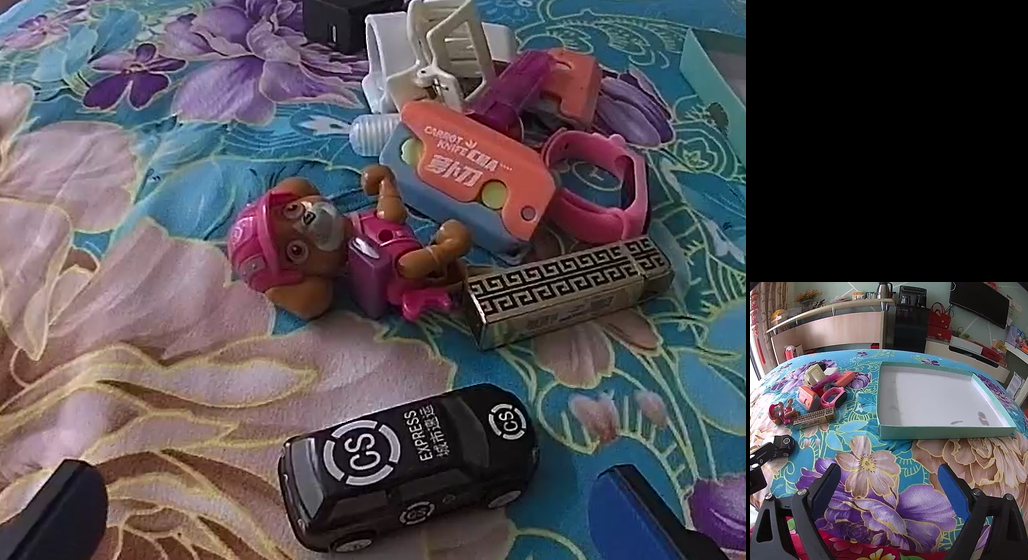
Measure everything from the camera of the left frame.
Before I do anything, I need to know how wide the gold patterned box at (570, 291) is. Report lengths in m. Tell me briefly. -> I'd put it at 0.024 metres.
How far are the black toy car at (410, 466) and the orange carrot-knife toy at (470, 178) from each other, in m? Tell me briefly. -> Around 0.114 metres, point to point.
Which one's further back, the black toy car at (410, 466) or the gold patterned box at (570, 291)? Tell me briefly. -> That's the gold patterned box.
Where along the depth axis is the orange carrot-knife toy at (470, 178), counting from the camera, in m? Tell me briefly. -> I'd say 0.206 metres.
